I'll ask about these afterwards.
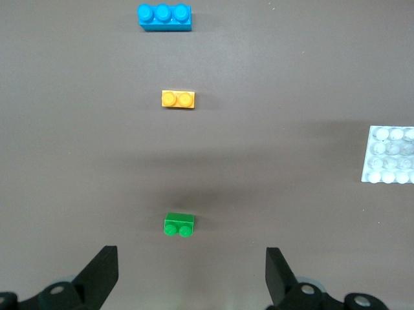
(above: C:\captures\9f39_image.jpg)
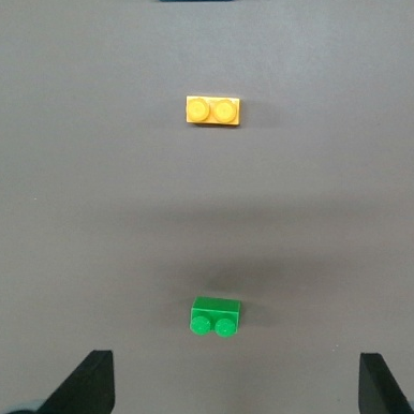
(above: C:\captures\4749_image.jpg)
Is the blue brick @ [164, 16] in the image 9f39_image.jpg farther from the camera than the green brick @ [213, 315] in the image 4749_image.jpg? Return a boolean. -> false
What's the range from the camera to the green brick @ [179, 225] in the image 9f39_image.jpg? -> approximately 21 in
